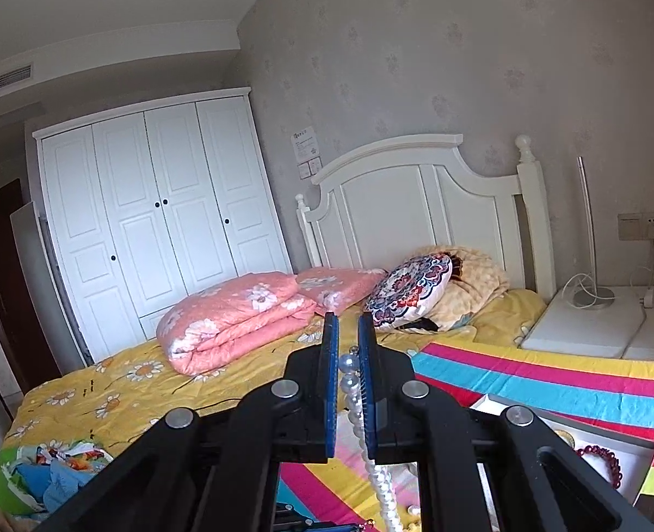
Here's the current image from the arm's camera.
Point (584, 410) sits 0.35 m from the camera.
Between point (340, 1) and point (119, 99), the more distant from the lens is point (119, 99).
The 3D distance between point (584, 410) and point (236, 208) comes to 2.36 m.
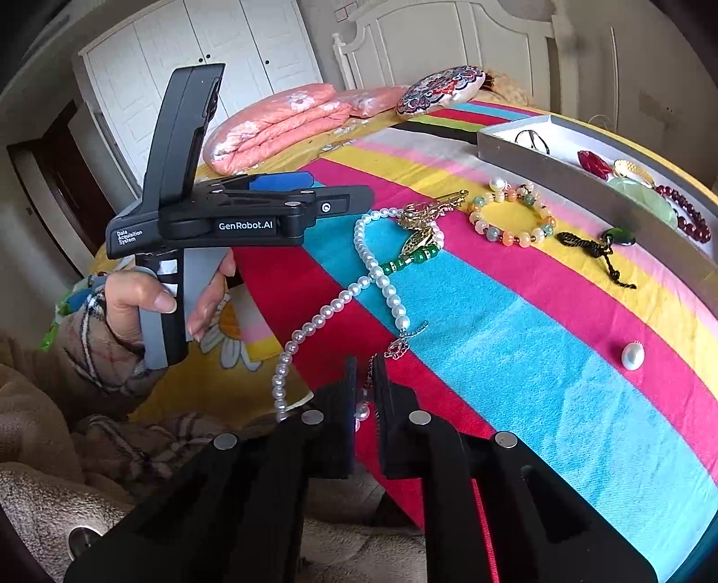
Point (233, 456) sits 0.06 m from the camera.
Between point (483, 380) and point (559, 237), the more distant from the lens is point (559, 237).
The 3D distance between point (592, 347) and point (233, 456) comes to 0.16 m.
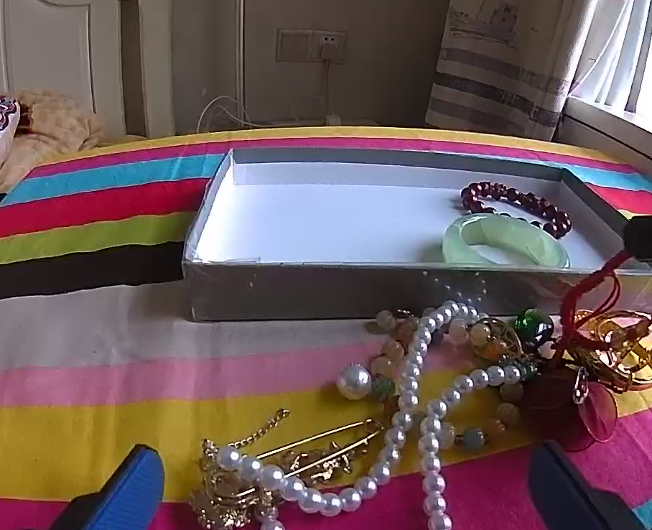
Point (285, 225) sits 0.29 m from the camera.
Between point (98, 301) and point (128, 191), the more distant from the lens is point (128, 191).
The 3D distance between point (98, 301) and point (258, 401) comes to 0.12 m.
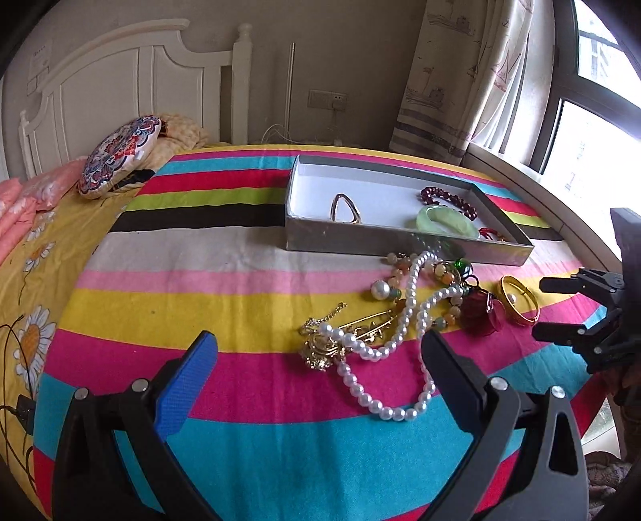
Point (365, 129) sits 1.04 m from the camera.
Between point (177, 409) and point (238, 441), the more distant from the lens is point (238, 441).
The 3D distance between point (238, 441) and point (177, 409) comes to 0.05 m.
